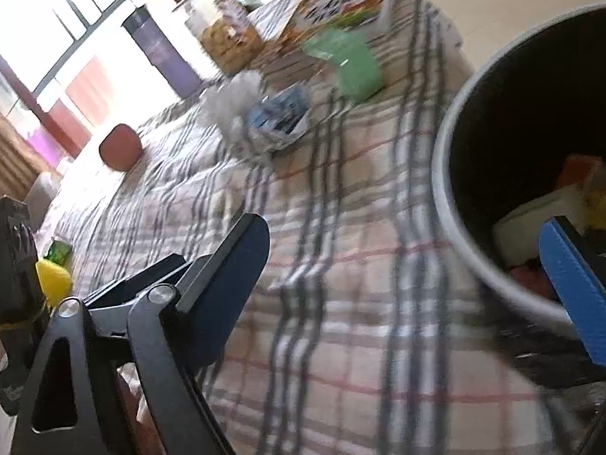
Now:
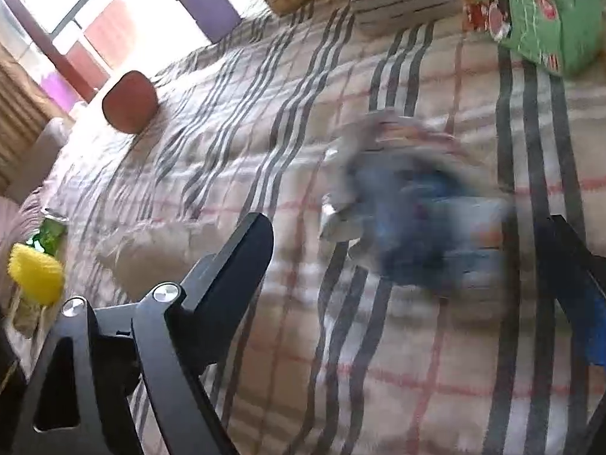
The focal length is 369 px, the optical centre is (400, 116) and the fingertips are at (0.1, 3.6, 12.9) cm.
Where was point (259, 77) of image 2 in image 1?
[212, 121]
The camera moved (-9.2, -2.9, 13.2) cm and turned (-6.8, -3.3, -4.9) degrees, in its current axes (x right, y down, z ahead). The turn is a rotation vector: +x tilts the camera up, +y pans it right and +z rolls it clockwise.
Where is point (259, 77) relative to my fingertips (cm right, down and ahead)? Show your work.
Match in image 1: (212, 121)
Lens distortion: too large to triangulate
Estimated depth ≈ 32.3 cm
Right of the camera ≈ -13.1 cm
Down from the camera ≈ -3.6 cm
From the fingertips = (right, down, depth) − fingertips = (-13.1, -3.6, 32.3) − (0.1, 3.6, 12.9) = (-13.2, -7.2, 19.4) cm
Between the fingers? no
